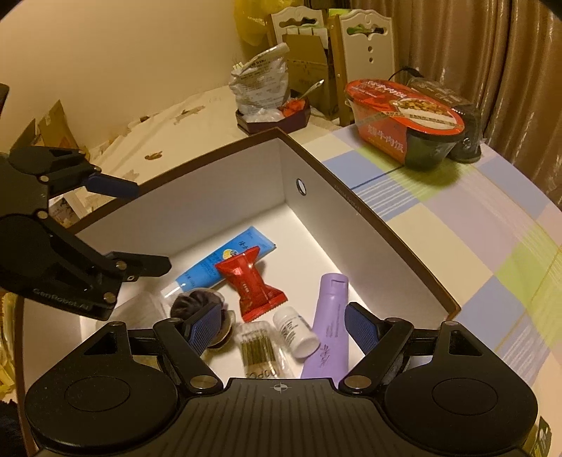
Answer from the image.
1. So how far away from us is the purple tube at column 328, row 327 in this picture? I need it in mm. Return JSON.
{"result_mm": 229}
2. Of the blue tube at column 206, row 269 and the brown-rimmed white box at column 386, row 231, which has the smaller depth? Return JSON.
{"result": "brown-rimmed white box"}
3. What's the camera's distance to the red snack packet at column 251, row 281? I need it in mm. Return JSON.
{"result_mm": 258}
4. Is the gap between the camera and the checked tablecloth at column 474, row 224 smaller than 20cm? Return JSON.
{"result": false}
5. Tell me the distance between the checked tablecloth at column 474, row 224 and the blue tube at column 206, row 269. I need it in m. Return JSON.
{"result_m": 0.354}
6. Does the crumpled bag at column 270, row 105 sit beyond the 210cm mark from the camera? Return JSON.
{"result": false}
